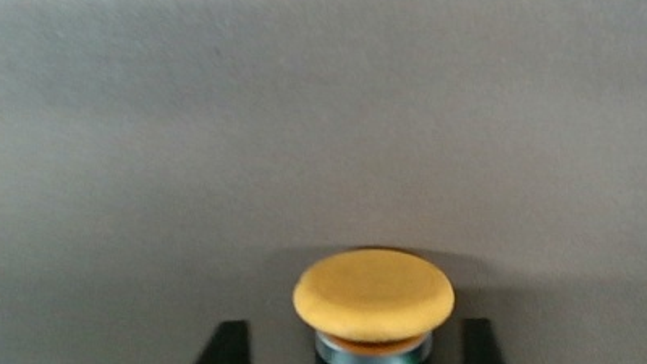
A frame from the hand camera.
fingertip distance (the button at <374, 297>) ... 3.2 cm
